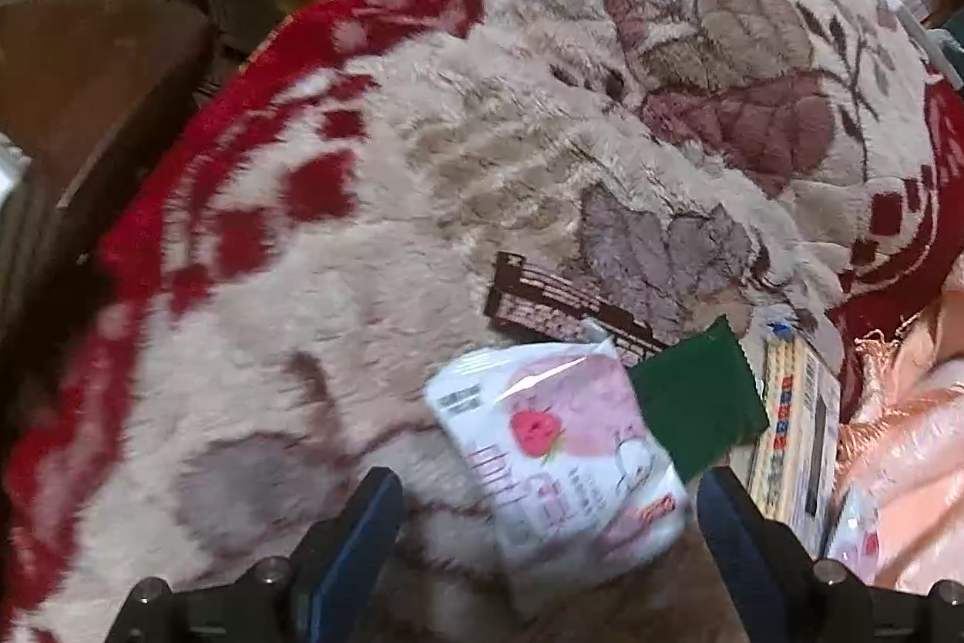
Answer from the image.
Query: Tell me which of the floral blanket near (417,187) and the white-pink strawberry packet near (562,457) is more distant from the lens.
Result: the floral blanket
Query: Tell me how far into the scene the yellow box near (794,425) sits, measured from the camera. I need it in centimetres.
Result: approximately 19 cm
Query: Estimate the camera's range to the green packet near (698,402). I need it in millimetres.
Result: approximately 170 mm
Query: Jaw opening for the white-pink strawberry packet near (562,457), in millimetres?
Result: approximately 51 mm
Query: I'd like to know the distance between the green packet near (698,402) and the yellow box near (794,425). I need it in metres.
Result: approximately 0.06 m
